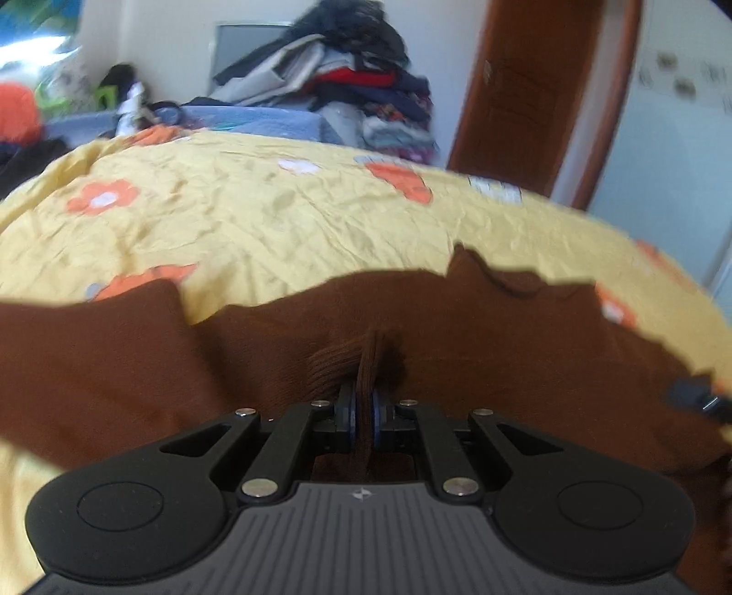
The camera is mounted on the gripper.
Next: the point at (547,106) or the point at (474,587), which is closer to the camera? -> point at (474,587)
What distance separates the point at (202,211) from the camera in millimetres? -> 288
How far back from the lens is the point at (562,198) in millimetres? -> 2211
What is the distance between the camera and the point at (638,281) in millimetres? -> 387
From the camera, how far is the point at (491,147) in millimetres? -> 2128
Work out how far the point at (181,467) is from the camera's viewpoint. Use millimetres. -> 60
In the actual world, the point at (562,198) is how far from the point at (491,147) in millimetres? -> 696
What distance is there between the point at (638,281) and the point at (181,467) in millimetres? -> 565
